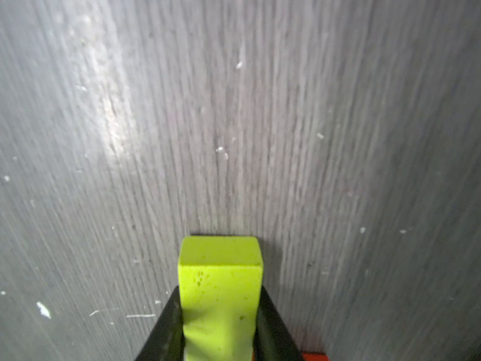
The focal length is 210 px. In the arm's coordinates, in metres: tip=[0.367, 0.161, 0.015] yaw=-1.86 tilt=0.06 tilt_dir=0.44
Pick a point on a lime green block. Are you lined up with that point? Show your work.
Lime green block: pixel (221, 263)
Spot straight below the gripper: (223, 295)
Offset right in the image ≈ 0.000 m
Offset up in the image ≈ 0.031 m
Image right, in the arm's axes = (cos(yaw), sin(yaw)) = (cos(-1.86), sin(-1.86)) = (-0.285, -0.958)
Image up, in the arm's axes = (-sin(yaw), cos(yaw)) = (0.958, -0.285)
Move = offset right × image right + offset up × image up = 0.000 × (-0.285, -0.958) + 0.031 × (0.958, -0.285) = (0.030, -0.009) m
New position = tip + move = (0.367, 0.161) + (0.030, -0.009) = (0.397, 0.152) m
Length of the move = √(0.030² + (-0.009)²) = 0.031 m
Lined up (within 0.02 m)? 0.031 ≥ 0.02, so no
